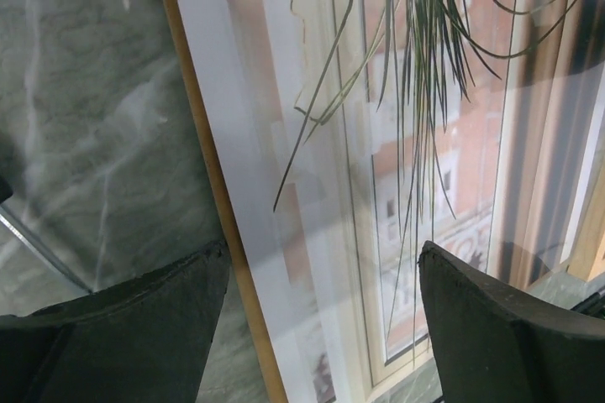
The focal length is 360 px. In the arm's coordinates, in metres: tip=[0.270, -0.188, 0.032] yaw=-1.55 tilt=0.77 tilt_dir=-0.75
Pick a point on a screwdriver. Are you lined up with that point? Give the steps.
Screwdriver: pixel (27, 237)
Where the gripper would land if lowered straight down: (298, 228)
Offset right in the image ≈ -0.093 m
Offset up in the image ≈ 0.021 m, after correcting for the viewing angle (in raw pixels, the point is below the landing spot)
Image right, in the arm's axes = (cos(yaw), sin(yaw)) = (cos(-1.55), sin(-1.55)) = (0.021, -1.000)
Image up, in the arm's axes = (-sin(yaw), cos(yaw)) = (1.000, 0.021)
Move = offset right × image right + offset up × image up = -0.093 × (0.021, -1.000) + 0.021 × (1.000, 0.021) = (0.019, 0.093) m
Target = tip + move = (0.270, -0.188) + (0.019, 0.093) = (0.289, -0.095) m
Length of the move = √(0.019² + 0.093²) = 0.095 m
Lined up (within 0.02 m)? 0.095 ≥ 0.02, so no
